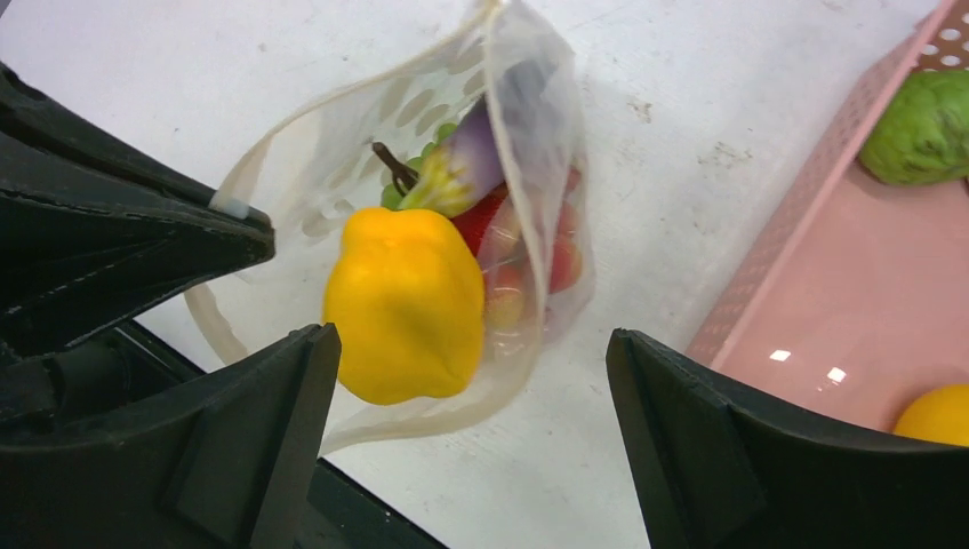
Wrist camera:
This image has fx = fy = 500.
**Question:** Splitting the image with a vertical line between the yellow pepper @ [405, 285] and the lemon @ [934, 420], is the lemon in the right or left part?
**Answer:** right

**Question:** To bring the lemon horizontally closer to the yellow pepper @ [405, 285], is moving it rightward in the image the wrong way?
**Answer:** yes

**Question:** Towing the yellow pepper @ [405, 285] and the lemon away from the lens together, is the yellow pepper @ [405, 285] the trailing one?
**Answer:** yes

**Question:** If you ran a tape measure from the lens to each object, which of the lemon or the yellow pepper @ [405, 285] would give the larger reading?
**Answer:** the lemon

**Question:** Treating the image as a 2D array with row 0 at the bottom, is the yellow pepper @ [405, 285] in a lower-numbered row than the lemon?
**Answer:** no

